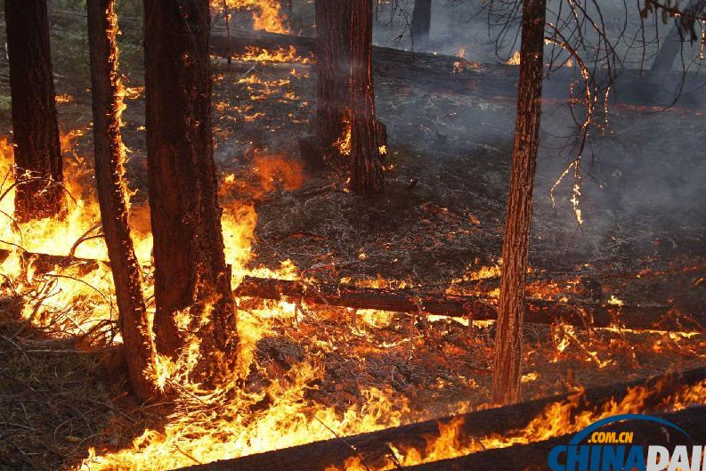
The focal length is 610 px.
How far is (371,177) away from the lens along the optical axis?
407 inches

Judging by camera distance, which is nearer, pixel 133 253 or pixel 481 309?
pixel 133 253

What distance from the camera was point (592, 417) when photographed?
4378 mm

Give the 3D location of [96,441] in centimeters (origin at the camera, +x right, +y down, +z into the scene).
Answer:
(-204, 163, 481)

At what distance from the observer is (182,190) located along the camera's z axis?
4.98 metres

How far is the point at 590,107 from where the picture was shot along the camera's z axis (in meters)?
4.70

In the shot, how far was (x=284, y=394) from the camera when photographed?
5.77 metres

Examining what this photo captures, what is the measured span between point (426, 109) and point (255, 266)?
23.5ft

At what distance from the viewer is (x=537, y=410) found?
14.0 feet

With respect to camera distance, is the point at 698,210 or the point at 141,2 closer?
the point at 698,210

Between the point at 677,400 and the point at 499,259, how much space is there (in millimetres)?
4286

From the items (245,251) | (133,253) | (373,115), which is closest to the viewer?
(133,253)

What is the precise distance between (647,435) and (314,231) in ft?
19.9

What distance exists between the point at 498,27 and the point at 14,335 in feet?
79.7

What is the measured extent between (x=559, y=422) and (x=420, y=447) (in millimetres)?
1058

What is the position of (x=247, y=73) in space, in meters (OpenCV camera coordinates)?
(-2.47, -3.81, 14.22)

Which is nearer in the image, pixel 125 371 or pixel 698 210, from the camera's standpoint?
pixel 125 371

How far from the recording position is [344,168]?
425 inches

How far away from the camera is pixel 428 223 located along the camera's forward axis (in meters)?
9.77

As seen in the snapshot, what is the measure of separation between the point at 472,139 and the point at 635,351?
6.88m

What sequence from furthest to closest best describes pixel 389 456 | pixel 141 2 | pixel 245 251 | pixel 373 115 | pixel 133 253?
pixel 141 2
pixel 373 115
pixel 245 251
pixel 133 253
pixel 389 456

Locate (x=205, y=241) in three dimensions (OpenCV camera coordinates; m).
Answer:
(-1.27, 0.05, 5.21)

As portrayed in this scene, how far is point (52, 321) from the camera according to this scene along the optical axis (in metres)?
5.87
